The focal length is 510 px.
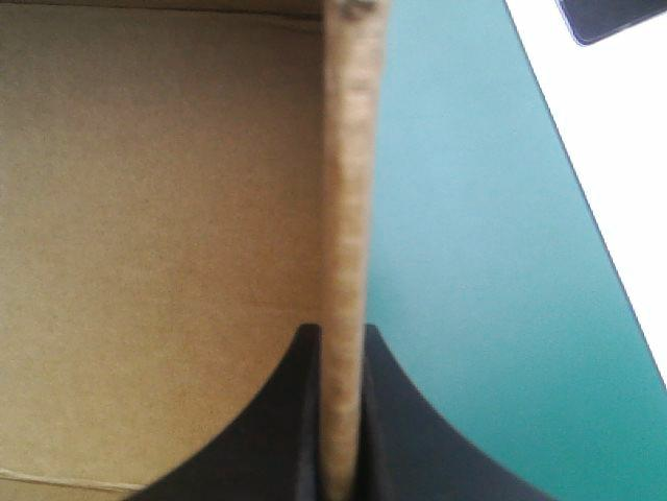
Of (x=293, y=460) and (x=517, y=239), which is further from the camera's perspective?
(x=517, y=239)

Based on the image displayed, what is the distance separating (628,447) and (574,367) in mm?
53

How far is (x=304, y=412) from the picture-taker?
3.21 inches

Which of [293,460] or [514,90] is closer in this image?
[293,460]

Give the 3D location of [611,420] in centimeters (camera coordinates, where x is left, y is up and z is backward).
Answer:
(-15.5, -10.7, -28.8)

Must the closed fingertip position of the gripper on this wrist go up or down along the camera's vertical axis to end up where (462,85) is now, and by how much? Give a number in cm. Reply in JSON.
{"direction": "up", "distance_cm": 11.2}

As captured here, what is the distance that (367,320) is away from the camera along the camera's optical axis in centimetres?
28.5

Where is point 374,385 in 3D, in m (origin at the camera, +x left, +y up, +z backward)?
(-0.007, -0.028, -0.090)

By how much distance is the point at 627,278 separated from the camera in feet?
0.96

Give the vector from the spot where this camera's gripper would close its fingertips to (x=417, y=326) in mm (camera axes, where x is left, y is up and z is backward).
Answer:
(-46, -24, -165)

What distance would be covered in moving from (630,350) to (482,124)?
15.0cm

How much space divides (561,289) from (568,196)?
0.172 feet

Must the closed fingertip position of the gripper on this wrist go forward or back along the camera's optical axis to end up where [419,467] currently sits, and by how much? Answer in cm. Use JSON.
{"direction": "back", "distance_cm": 5.5}

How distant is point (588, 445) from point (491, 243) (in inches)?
4.82

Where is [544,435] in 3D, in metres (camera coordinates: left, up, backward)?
(-0.117, -0.115, -0.287)

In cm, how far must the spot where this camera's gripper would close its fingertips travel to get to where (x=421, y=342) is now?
17.5

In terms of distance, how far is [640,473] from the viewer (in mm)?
287

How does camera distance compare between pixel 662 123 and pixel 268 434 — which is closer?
pixel 268 434

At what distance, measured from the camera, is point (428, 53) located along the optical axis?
0.29 meters

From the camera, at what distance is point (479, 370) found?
0.942 feet

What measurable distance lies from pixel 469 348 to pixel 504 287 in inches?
1.54

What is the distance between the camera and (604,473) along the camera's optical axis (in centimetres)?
28.7

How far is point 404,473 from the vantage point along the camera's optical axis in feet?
0.21

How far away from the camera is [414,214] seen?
0.951 ft

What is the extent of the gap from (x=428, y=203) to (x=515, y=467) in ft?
0.50
